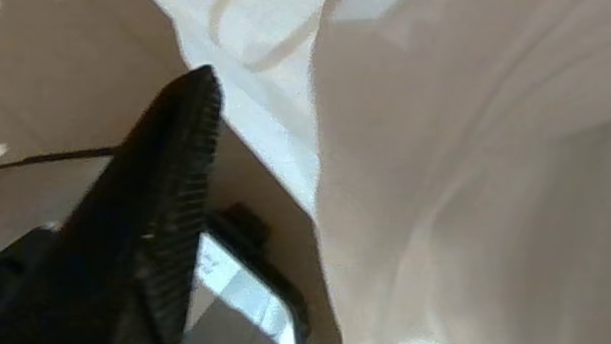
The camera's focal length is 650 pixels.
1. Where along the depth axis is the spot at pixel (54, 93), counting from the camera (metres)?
1.000
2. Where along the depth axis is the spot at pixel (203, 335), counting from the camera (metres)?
0.668
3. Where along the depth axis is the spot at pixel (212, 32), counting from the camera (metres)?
0.344
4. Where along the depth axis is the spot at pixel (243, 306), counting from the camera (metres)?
0.652
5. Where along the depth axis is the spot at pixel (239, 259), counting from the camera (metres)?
0.647
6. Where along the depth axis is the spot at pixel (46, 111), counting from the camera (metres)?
1.004
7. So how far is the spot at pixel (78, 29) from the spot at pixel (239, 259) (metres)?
0.524
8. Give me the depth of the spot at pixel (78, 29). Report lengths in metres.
0.985
